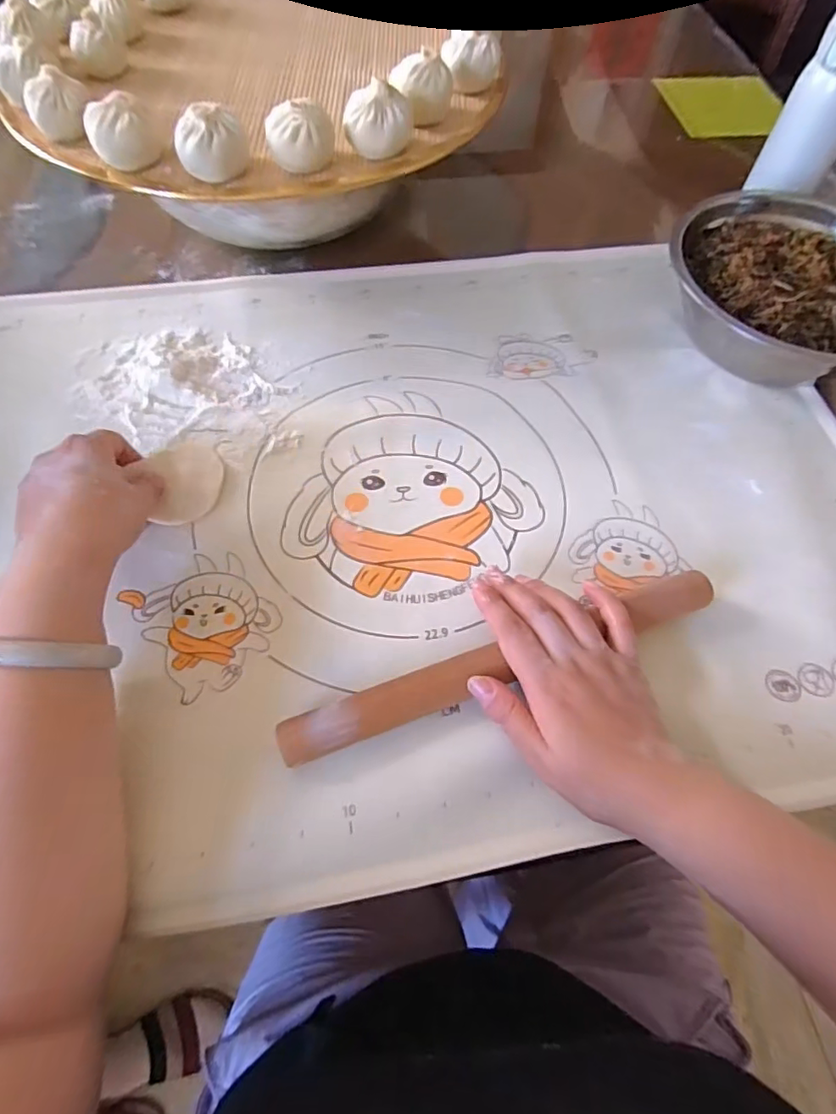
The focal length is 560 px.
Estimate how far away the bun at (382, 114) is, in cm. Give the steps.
Endpoints: (375, 78), (375, 161)
Physical size ≈ 5.7 cm
Size in pixels = 161 - 78 = 83 px
Depth = focal length × physical size / size in pixels = 560 × 5.7 / 83 = 38.5 cm
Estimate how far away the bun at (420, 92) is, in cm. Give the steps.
Endpoints: (404, 57), (443, 120)
Physical size ≈ 5.3 cm
Size in pixels = √((443 - 404)² + (120 - 57)²) = 74 px
Depth = focal length × physical size / size in pixels = 560 × 5.3 / 74 = 40.1 cm
